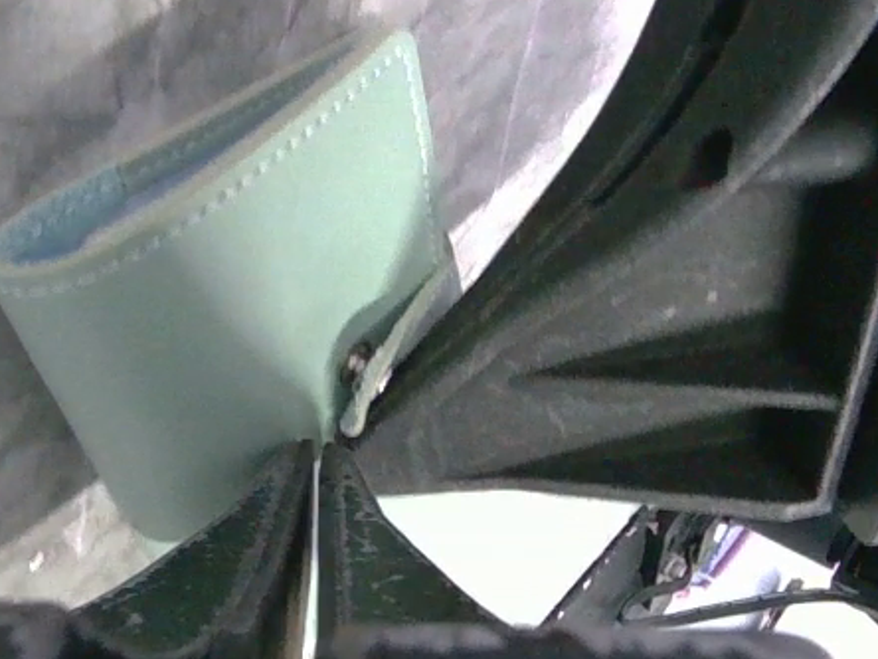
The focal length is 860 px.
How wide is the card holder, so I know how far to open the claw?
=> 7 cm
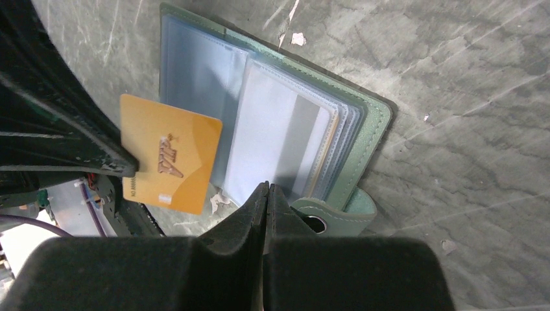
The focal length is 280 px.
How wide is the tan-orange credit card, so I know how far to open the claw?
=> 5 cm
